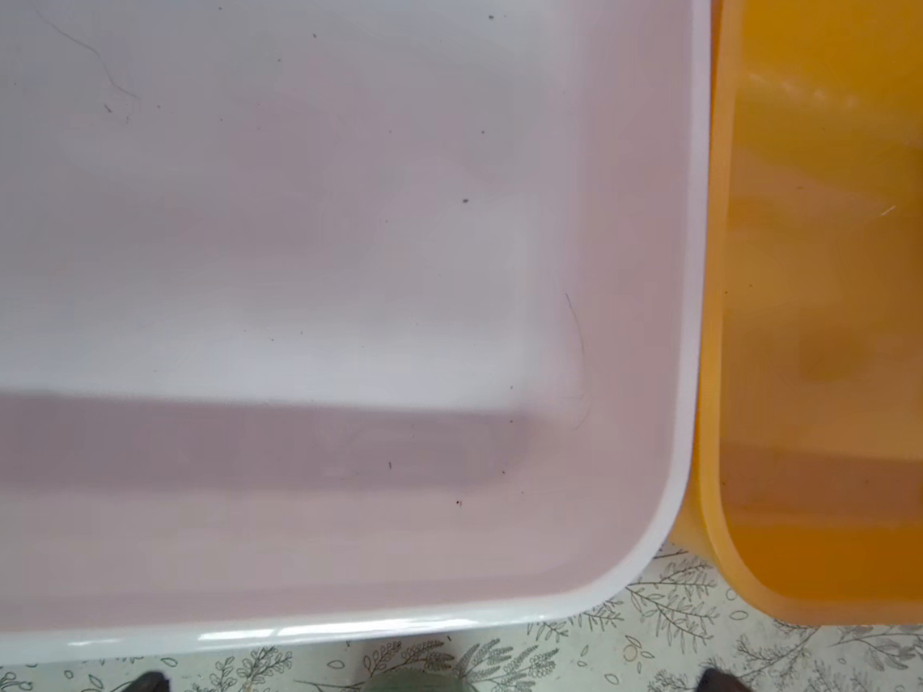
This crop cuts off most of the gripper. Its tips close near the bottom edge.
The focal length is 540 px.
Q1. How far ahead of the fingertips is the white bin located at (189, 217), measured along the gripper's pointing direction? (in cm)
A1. Around 14.2 cm

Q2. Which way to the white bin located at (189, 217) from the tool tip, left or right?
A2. Left

